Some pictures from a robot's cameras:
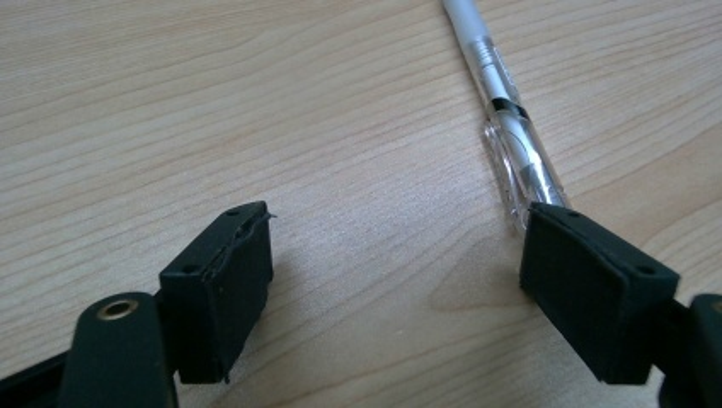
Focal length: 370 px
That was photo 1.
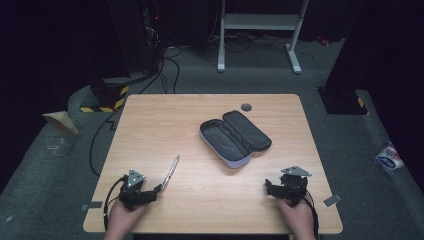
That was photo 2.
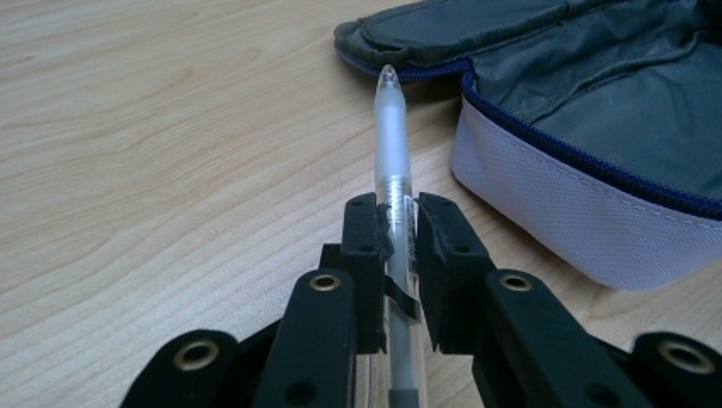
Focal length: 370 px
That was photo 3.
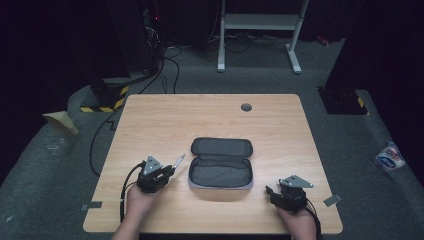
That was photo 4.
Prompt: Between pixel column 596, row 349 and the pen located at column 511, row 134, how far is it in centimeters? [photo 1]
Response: About 7 centimetres.

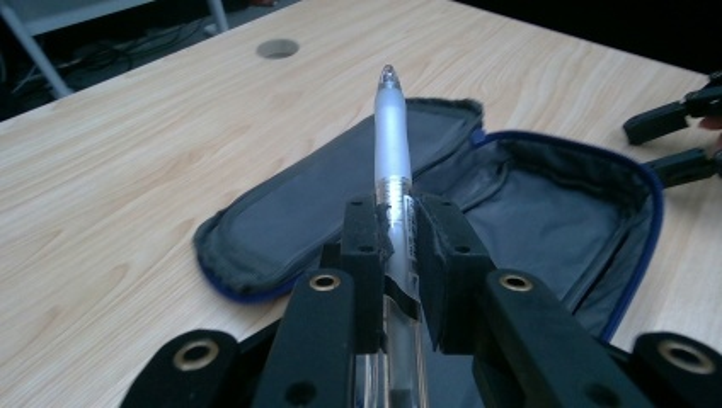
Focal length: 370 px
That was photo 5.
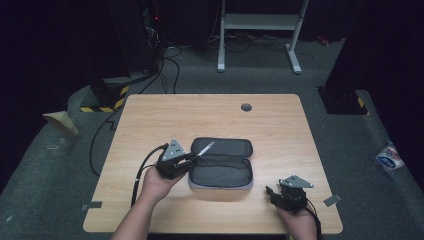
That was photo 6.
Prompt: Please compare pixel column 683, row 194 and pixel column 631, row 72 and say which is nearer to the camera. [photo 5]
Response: Pixel column 683, row 194.

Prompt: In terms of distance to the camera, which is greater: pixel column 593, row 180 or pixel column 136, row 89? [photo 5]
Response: Pixel column 136, row 89.

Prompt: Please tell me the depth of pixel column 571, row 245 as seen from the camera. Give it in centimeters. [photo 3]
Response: About 13 centimetres.

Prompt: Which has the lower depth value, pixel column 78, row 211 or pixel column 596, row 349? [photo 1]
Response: Pixel column 596, row 349.

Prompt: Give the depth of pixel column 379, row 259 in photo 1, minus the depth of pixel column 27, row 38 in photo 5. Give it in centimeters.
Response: -103 centimetres.

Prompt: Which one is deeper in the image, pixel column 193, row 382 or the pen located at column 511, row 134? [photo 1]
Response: The pen located at column 511, row 134.

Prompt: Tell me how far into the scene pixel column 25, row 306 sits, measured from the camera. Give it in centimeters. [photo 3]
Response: About 13 centimetres.

